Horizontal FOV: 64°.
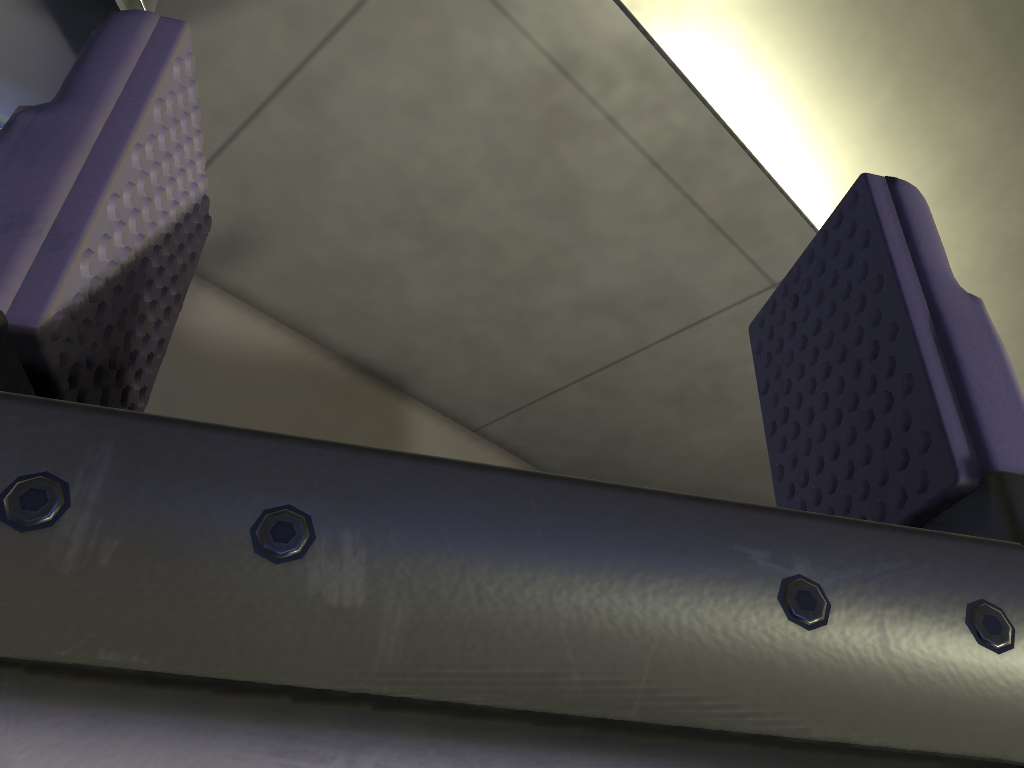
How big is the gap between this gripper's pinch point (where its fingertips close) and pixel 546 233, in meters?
1.228

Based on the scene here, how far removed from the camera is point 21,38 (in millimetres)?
930

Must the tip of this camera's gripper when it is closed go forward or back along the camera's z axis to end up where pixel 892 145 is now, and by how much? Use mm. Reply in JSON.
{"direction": "forward", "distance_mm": 76}

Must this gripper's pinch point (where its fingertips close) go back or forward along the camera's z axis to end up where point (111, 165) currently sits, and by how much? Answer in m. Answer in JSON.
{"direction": "back", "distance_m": 0.039}

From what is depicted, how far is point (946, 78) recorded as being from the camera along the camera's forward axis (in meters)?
0.188

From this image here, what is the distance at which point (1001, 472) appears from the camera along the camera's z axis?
0.296 ft

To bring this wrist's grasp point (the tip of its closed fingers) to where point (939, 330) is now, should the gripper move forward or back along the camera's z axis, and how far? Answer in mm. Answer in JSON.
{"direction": "back", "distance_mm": 25}

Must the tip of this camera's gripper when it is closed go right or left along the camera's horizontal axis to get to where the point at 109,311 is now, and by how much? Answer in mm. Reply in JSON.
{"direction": "left", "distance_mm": 46}

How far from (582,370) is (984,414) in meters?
1.548

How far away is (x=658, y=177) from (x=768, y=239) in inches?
9.02

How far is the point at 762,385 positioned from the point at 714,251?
1267mm

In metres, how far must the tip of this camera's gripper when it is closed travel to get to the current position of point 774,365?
0.050

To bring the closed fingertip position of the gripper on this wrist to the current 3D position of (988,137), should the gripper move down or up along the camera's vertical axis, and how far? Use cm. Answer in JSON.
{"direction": "up", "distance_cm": 3.1}

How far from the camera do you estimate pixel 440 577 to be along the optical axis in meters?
0.063

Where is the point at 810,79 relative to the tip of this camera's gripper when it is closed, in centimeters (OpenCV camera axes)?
(6.8, -4.2, 6.2)

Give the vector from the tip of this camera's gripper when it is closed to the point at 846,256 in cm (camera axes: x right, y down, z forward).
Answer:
(4.8, 1.0, -0.9)

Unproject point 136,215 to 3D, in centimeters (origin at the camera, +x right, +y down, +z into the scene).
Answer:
(-4.4, -2.0, 9.6)

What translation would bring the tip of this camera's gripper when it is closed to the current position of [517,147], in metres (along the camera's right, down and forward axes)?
(0.007, -0.316, 1.069)

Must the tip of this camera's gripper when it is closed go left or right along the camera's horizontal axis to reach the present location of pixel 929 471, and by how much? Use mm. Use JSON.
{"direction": "right", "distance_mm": 48}

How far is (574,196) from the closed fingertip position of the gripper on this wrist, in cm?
117.4
